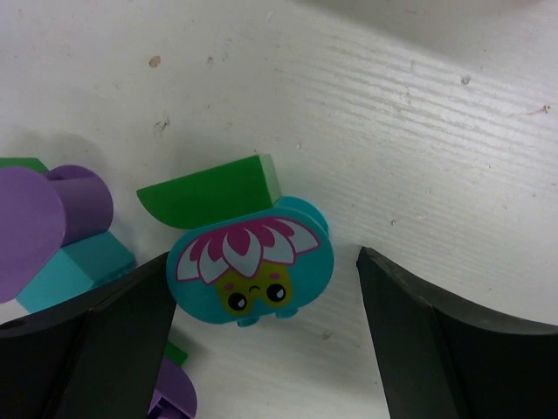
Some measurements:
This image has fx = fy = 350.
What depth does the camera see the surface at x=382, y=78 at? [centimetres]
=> 14.0 cm.
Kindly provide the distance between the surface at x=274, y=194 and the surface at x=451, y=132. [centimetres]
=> 7.8 cm.
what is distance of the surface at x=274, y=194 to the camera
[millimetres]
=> 131 mm.
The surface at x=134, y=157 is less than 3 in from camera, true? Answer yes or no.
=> No.
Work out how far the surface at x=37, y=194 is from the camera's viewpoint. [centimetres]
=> 13.1 cm.
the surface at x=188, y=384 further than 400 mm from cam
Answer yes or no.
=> No.
